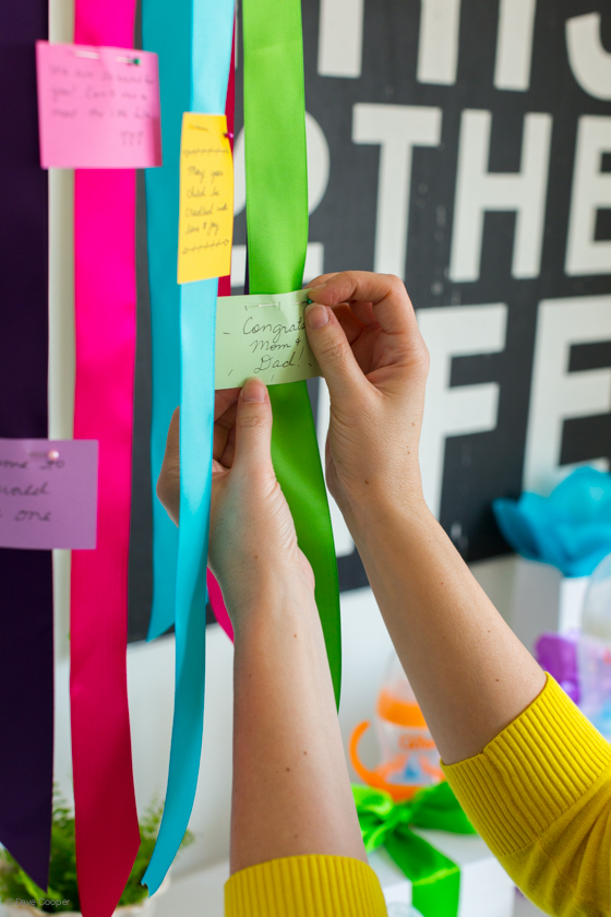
The pink sticky note near x=98, y=107 or the green sticky note near x=262, y=340, farther from camera?
1. the pink sticky note
2. the green sticky note
Answer: 2
0.12m wide hole, the green sticky note near x=262, y=340 pass or not
1. Yes
2. No
Answer: 1
Along whichever side is longest, how long is the orange sticky note near x=204, y=199?
1. 0.022m
2. 0.047m
3. 0.099m
Answer: 3
